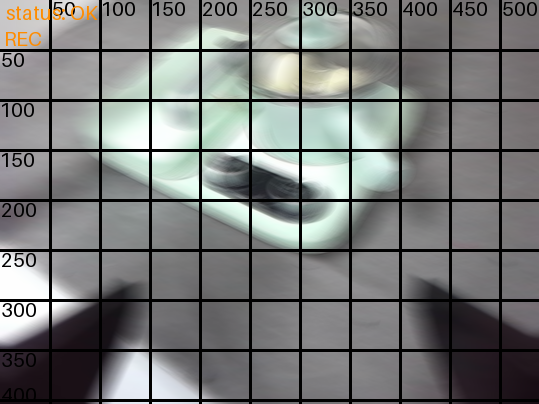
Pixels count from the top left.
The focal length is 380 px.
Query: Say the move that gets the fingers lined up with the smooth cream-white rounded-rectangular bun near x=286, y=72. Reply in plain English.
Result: Adjust 1.1 centimeters right and 5.3 centimeters up.
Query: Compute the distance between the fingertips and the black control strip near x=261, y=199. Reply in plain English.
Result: The gap is 27.4 centimeters.
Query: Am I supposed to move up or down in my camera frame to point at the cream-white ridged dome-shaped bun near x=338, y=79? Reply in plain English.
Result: Direction: up.
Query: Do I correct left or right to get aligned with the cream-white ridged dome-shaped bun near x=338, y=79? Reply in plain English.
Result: Easy: right.
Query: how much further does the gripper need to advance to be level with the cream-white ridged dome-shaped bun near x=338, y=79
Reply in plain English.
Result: The cream-white ridged dome-shaped bun near x=338, y=79: 31.1 centimeters.
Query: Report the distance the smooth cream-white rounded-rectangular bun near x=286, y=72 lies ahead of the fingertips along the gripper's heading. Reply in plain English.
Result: That'd be 32.9 centimeters.
